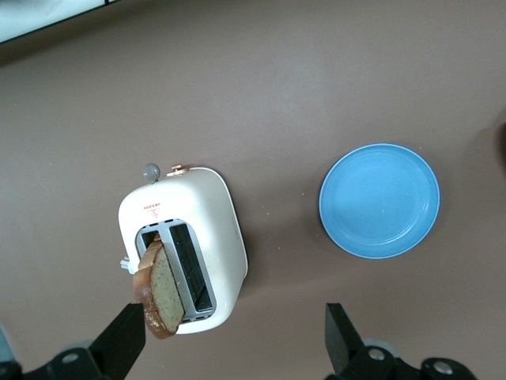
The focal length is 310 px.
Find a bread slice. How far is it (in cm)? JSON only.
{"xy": [155, 286], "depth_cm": 36.7}
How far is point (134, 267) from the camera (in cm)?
42.8
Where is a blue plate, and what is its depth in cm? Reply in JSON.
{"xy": [380, 191], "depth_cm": 53.0}
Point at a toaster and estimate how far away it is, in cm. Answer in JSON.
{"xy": [186, 207], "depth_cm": 40.6}
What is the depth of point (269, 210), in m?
0.560
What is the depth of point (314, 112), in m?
0.521
